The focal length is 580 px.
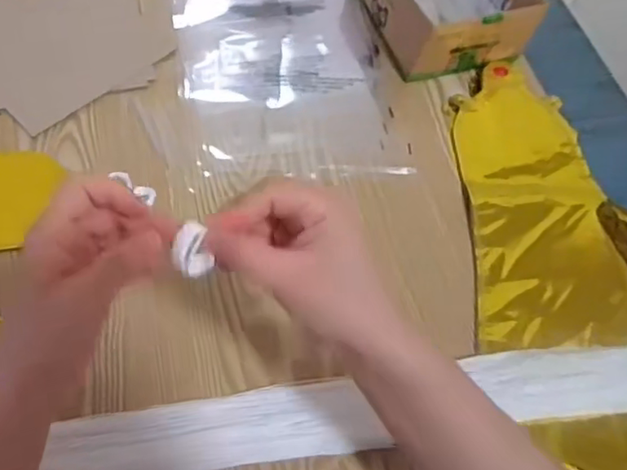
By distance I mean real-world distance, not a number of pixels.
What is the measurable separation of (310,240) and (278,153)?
1.053 feet

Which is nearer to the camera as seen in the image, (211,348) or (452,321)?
(211,348)

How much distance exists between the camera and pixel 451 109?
65.3 cm

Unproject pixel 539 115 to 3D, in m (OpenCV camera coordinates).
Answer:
(0.215, -0.117, 0.659)

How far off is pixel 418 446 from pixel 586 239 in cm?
32.7

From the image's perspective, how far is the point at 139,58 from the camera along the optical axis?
0.629 m

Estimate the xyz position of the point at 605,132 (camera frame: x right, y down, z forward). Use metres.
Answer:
(0.312, -0.111, 0.750)

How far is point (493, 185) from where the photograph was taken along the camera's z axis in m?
0.605

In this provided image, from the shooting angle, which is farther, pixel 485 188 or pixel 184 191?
pixel 485 188

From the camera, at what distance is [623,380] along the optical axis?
0.509 metres

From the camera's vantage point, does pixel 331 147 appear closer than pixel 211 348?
No

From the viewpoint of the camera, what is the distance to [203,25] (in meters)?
0.660

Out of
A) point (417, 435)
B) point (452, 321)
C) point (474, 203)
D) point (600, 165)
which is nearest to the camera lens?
point (417, 435)

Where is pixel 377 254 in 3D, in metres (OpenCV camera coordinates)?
(0.053, 0.019, 0.553)

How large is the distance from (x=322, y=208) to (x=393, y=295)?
10.38 inches

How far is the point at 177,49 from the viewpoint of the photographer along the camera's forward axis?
64.0cm

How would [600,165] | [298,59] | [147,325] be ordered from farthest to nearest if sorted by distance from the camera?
[600,165], [298,59], [147,325]

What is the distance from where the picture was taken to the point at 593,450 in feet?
1.586

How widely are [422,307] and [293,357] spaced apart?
0.124 m

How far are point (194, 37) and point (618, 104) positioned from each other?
1.557 ft

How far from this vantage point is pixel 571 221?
0.592 metres

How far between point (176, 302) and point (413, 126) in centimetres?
31.0

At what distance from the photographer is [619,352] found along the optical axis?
51.9 centimetres
